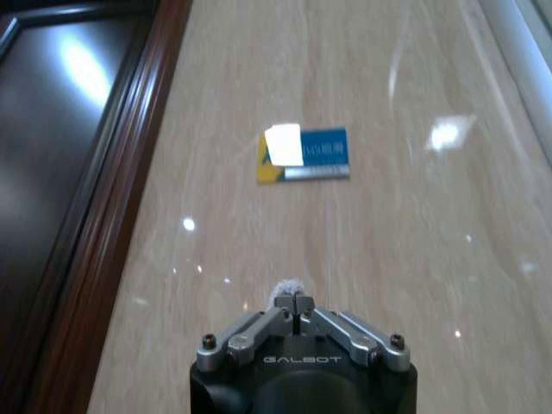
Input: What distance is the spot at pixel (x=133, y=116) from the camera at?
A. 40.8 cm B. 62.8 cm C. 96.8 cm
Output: A. 40.8 cm
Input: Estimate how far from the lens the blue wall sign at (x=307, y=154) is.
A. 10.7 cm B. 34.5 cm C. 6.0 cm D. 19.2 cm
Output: B. 34.5 cm
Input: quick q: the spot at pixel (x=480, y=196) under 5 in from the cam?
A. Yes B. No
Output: B. No
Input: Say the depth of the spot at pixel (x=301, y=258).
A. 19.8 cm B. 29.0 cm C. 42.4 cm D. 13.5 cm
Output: B. 29.0 cm
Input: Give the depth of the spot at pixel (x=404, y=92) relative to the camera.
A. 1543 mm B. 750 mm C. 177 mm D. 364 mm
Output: D. 364 mm
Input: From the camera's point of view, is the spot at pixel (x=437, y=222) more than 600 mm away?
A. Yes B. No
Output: B. No
